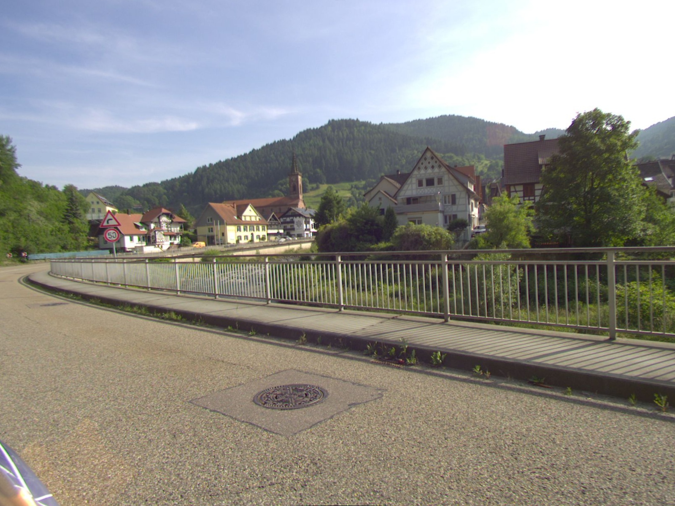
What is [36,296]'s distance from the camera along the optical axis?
53.0 ft

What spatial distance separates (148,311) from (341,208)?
61.4 meters

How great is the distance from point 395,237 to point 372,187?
35249mm

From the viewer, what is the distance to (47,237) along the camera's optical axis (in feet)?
259

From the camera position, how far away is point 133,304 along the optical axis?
1171 cm

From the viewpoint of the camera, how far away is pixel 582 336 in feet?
76.2

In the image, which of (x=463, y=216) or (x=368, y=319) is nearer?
(x=368, y=319)

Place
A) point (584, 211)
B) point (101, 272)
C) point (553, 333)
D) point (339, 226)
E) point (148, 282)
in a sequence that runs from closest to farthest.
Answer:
1. point (148, 282)
2. point (101, 272)
3. point (553, 333)
4. point (584, 211)
5. point (339, 226)

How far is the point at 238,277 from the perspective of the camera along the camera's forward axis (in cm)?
1104

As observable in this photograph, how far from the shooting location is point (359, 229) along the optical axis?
184 feet

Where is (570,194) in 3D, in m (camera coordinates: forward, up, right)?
(31.50, 4.33, 17.60)

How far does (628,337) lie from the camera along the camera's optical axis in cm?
2119

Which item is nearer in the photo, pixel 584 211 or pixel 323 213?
pixel 584 211

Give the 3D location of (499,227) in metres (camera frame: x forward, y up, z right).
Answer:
(38.21, 2.24, 14.77)

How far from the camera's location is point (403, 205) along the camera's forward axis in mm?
59289

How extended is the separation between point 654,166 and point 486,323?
67.3 meters

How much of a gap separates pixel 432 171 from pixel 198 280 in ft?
162

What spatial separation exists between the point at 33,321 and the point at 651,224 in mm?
39700

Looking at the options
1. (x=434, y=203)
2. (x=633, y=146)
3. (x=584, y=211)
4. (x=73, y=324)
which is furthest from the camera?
(x=434, y=203)

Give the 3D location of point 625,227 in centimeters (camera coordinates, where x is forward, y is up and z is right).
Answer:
(3054, 185, 2110)

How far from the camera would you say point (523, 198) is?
2128 inches

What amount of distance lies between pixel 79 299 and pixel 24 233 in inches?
2680

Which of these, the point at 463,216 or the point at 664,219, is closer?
the point at 664,219
